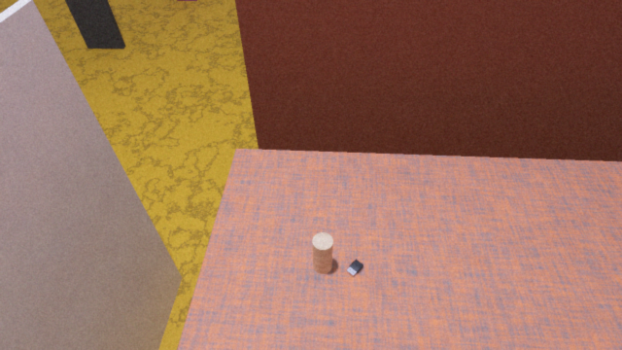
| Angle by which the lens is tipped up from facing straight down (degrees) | 43 |
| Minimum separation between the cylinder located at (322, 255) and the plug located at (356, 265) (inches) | 1.0 |
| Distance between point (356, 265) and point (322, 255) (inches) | 3.1 |
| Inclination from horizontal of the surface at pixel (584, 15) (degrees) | 90 |
